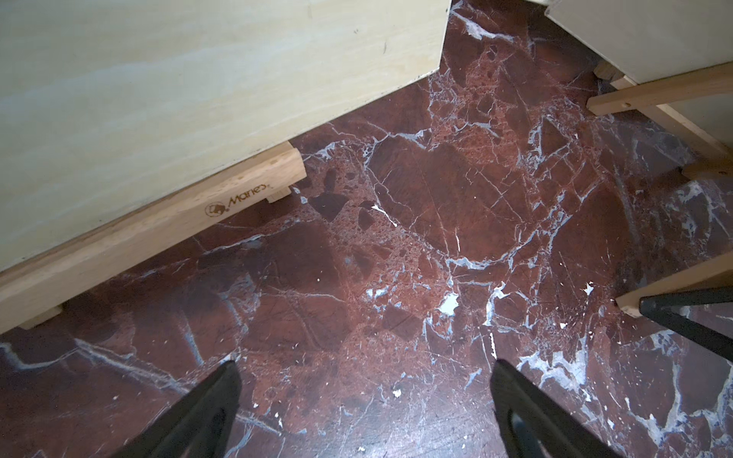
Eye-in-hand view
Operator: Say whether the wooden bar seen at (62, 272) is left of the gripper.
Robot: yep
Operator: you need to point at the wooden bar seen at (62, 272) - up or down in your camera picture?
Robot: up
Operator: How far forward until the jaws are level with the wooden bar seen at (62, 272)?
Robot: 0.036 metres
